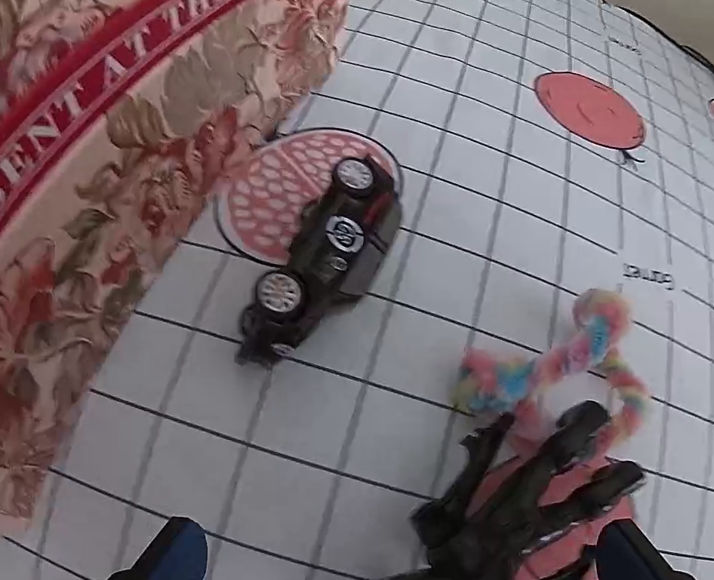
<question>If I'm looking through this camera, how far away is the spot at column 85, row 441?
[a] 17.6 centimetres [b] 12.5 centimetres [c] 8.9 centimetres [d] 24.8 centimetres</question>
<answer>b</answer>
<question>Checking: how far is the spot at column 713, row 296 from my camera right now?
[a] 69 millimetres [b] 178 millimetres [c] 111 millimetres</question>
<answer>b</answer>
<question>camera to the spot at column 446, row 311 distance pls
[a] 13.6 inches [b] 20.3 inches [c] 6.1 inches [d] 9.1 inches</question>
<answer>c</answer>
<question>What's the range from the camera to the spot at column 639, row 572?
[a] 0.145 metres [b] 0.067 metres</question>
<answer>b</answer>
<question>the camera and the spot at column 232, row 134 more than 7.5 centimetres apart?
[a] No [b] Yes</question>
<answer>b</answer>
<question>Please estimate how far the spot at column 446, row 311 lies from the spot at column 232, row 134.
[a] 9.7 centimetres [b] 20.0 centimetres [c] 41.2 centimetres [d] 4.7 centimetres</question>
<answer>a</answer>
